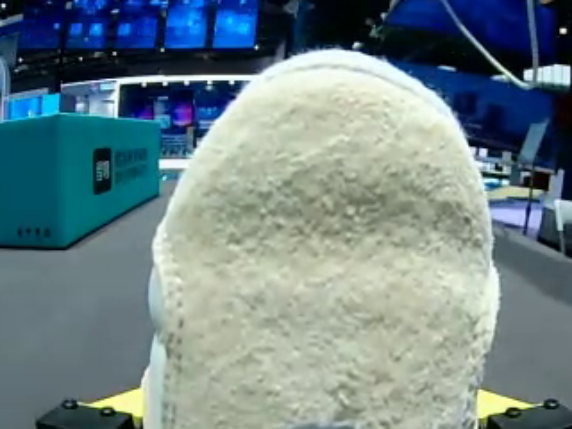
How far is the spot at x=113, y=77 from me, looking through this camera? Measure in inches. 201.3
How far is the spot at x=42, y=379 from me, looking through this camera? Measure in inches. 5.8
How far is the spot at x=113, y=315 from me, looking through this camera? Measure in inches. 8.8
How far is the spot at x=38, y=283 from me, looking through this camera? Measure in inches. 10.3
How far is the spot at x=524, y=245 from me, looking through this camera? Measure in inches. 17.6
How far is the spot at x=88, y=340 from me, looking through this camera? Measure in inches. 7.5
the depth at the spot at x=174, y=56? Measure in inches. 204.5
